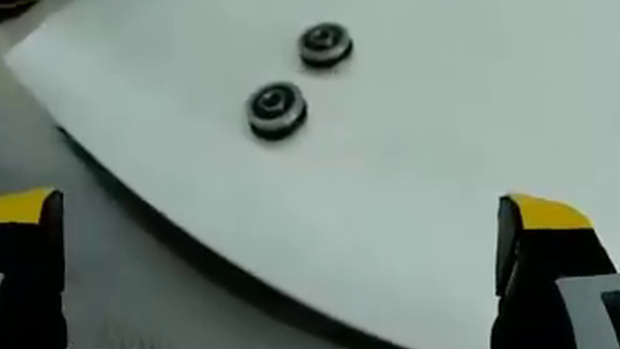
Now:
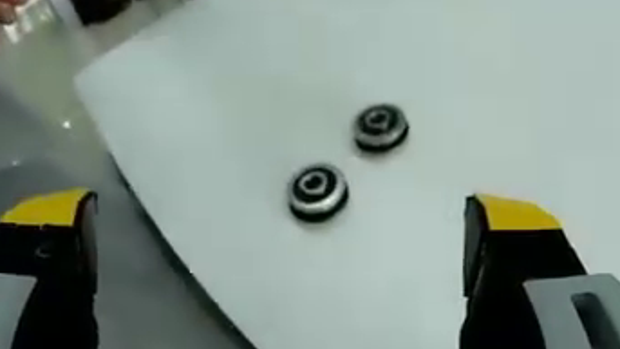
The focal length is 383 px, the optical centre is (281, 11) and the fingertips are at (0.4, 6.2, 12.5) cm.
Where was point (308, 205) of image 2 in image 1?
[269, 121]
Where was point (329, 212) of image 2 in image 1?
[291, 127]
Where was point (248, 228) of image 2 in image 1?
[211, 157]
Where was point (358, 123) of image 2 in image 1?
[303, 42]
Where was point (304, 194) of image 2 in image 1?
[264, 112]
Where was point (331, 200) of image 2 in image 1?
[291, 114]
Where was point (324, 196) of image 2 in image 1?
[284, 111]
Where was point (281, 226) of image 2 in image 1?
[244, 147]
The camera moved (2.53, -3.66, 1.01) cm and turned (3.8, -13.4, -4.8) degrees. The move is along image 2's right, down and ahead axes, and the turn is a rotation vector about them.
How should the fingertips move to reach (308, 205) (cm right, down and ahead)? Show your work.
In image 1: (269, 121)
Lens distortion: too large to triangulate
Estimated depth: about 22.8 cm
Right of the camera: about 1.8 cm
Down from the camera: about 12.7 cm
From the fingertips = (right, down, depth) - fingertips = (1.8, 12.7, 22.8) - (0.4, 6.2, 12.5) = (1.4, 6.5, 10.3) cm
Between the fingers? no
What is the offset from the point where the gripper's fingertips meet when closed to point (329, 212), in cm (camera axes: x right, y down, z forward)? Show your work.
In image 1: (291, 127)
Lens distortion: too large to triangulate
Estimated depth: about 22.8 cm
Right of the camera: about 3.2 cm
Down from the camera: about 13.3 cm
From the fingertips = (right, down, depth) - fingertips = (3.2, 13.3, 22.8) - (0.4, 6.2, 12.5) = (2.8, 7.1, 10.3) cm
Between the fingers? no
